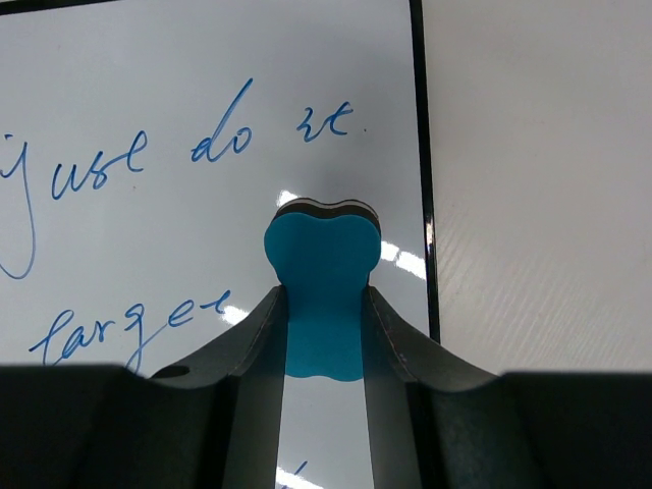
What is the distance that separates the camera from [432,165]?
0.207m

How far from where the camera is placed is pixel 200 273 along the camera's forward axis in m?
0.221

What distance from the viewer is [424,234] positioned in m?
0.213

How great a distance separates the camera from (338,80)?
202mm

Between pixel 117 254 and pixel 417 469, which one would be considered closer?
pixel 417 469

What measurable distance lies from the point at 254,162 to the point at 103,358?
146mm

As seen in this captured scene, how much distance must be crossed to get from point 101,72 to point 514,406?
0.240 meters

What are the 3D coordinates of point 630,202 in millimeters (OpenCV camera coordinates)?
(159, -25, 206)

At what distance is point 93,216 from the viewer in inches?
8.56

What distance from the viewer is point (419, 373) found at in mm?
73

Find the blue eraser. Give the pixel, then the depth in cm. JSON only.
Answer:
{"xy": [323, 249], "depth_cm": 13.8}

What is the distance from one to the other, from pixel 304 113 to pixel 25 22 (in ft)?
0.486

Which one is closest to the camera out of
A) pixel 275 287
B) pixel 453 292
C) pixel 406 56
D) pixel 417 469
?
pixel 417 469

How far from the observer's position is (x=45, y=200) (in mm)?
217

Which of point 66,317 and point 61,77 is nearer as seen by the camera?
point 61,77

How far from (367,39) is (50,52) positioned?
163 millimetres

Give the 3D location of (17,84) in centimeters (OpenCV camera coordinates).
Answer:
(-16.2, -8.7, 20.6)

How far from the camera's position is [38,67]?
0.204 metres
